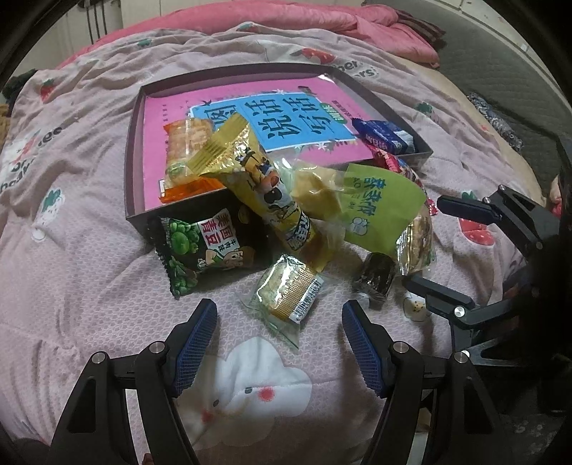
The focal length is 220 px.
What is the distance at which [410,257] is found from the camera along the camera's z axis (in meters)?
0.124

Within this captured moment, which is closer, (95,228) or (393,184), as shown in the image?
(393,184)

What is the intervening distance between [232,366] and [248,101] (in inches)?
10.75

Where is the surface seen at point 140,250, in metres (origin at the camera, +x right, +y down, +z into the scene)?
(-0.100, 0.004, 0.133)

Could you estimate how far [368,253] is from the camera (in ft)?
0.529

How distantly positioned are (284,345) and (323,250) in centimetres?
6.7

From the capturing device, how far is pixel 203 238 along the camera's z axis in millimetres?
118

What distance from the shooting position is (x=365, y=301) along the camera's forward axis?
0.474ft

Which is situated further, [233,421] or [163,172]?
[163,172]

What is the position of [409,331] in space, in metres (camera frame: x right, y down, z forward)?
(0.096, 0.064, 0.137)

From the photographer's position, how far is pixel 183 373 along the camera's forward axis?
6.7cm

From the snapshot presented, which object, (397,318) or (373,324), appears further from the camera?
(397,318)

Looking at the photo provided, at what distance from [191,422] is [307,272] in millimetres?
121

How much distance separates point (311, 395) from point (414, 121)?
0.410 meters

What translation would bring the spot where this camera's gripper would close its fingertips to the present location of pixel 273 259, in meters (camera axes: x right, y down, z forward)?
(-0.005, -0.025, 0.016)

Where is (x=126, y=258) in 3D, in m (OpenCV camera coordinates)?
(-0.108, 0.009, 0.126)

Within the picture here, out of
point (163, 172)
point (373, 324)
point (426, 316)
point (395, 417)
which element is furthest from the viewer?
point (163, 172)

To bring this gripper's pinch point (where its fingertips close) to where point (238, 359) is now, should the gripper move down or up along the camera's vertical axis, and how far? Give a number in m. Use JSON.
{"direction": "down", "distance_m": 0.033}

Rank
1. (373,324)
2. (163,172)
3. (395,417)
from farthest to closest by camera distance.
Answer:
(163,172) > (373,324) > (395,417)

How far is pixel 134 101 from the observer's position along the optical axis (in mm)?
202

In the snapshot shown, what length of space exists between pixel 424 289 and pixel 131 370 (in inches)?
6.57

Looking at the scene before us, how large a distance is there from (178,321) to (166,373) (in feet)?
0.204

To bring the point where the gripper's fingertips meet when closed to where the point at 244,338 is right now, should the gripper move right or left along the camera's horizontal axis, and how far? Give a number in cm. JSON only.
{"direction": "left", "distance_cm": 2.2}

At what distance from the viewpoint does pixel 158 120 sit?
0.636 feet

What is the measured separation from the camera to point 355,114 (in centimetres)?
24.7

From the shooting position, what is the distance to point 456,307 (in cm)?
10.2

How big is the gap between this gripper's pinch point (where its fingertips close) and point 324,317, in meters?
0.031
